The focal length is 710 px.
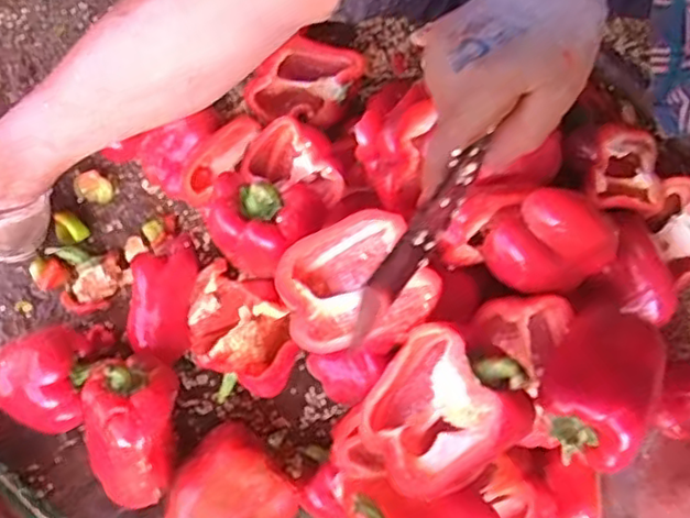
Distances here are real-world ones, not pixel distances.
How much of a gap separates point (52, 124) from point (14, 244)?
13.8 cm

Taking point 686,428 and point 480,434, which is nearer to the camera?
point 480,434

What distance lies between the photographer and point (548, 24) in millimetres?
373

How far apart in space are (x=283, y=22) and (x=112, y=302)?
0.319 metres

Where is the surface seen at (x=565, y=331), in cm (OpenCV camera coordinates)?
(16.5, 5.4, 54.4)

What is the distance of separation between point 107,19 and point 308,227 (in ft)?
0.724

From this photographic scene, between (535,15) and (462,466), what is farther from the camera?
(462,466)

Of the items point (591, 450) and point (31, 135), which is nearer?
point (591, 450)

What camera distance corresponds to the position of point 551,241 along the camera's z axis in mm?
513

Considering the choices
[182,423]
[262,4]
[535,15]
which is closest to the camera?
[535,15]

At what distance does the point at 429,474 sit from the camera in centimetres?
49.6

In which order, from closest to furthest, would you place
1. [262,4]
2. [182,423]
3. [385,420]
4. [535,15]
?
[535,15] → [262,4] → [385,420] → [182,423]

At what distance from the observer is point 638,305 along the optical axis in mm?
597

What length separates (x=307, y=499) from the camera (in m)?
0.610

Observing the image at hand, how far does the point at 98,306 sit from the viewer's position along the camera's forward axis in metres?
0.660

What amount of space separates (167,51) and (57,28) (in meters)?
0.278

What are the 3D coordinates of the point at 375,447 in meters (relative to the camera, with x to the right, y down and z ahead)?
(0.022, 0.138, 0.527)

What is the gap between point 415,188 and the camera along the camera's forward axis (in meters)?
0.567

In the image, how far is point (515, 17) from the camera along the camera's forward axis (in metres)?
0.376

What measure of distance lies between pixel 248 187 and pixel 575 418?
0.301 metres

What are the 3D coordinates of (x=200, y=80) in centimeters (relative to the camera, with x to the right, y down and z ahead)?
(-11.0, -13.5, 52.6)

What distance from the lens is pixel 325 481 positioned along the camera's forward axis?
591mm

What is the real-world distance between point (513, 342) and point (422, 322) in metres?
0.081
